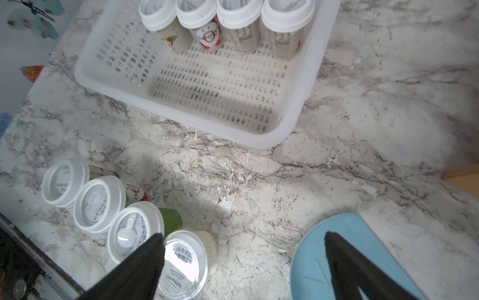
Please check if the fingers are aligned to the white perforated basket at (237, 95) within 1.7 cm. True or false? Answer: false
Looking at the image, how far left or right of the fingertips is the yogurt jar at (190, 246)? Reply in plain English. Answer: Estimate: 6.1 cm to the left.
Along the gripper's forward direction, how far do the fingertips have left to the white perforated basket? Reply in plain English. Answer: 24.8 cm forward.
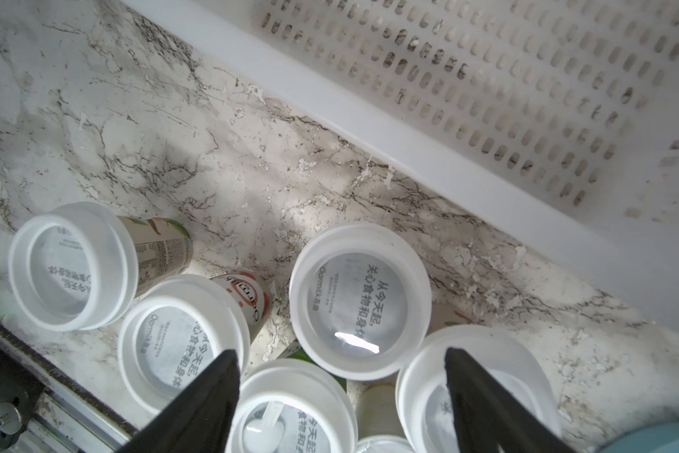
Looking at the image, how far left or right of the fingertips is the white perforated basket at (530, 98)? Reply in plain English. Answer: Estimate: 12.7 cm to the right.
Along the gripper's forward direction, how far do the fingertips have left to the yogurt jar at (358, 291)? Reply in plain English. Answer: 3.4 cm forward.
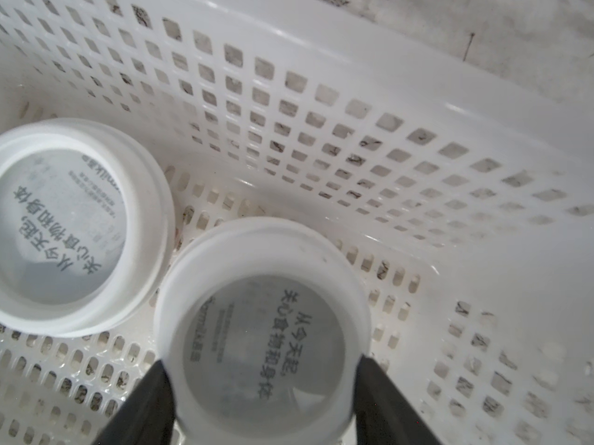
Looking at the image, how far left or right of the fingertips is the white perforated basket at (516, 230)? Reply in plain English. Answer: Estimate: 10.1 cm to the right.
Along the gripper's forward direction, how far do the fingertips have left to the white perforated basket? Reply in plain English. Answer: 4.3 cm forward.
